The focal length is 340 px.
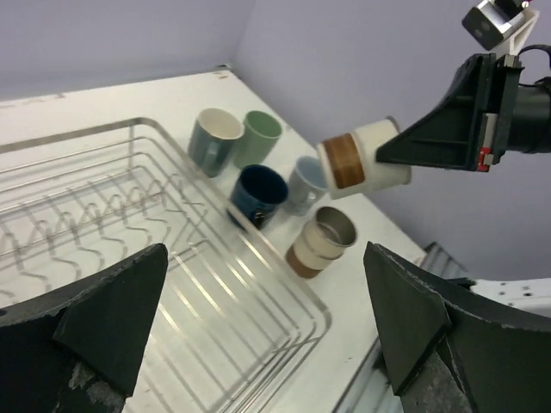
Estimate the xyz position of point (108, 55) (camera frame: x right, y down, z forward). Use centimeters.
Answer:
(-33.8, -30.2, 65.2)

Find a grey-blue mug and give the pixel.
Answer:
[213,142]

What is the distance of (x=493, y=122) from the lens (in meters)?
0.282

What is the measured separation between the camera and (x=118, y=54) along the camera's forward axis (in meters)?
0.667

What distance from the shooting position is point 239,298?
50.4cm

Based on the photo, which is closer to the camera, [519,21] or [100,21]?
[519,21]

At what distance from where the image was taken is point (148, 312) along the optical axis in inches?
5.02

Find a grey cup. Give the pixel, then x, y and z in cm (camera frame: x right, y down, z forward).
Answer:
[306,183], at (4.4, -4.5, 59.7)

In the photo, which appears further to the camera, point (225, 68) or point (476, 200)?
point (225, 68)

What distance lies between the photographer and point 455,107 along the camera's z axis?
0.300 meters

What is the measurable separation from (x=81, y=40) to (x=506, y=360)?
741 mm

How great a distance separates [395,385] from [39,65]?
0.714 m

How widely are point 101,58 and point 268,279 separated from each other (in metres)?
0.532

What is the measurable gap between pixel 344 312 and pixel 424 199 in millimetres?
375

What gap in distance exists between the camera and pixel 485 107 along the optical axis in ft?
0.934

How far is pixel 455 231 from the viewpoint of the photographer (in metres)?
0.776

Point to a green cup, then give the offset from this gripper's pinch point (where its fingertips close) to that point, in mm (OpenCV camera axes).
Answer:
(261, 138), offset (-28, -154, 464)

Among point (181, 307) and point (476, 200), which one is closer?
point (181, 307)

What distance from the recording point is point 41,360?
0.233ft

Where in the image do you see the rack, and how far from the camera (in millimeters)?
[129,224], 504 millimeters

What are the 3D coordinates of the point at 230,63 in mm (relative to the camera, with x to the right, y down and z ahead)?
(-145, -416, 953)
